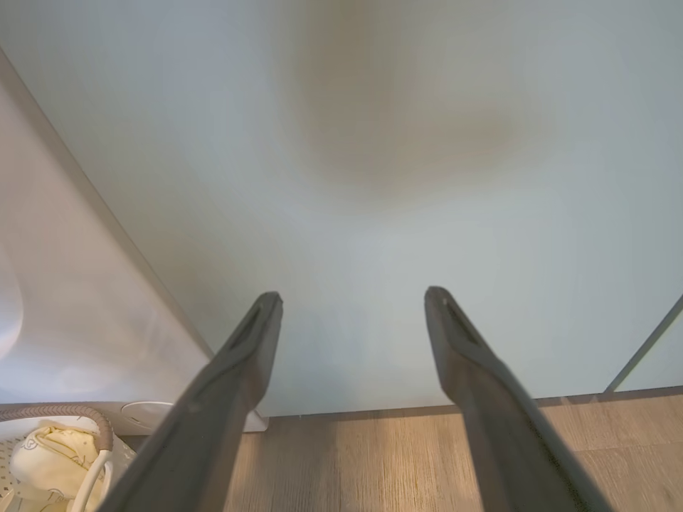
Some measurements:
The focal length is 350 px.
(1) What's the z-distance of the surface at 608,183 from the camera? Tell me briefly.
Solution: The surface at 608,183 sits about 19.9 cm away.
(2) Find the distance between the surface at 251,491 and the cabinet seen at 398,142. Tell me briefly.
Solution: 47.4 cm or so.
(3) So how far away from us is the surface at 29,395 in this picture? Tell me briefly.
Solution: It's roughly 39.1 cm from the lens.
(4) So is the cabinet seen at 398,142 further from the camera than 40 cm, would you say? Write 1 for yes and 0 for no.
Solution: 0
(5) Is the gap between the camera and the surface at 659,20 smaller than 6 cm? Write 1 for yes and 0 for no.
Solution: 0
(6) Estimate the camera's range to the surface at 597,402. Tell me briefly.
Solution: Around 47.0 cm.
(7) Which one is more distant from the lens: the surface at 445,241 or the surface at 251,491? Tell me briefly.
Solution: The surface at 251,491 is more distant.
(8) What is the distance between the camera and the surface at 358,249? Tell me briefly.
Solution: Its depth is about 23.4 cm.
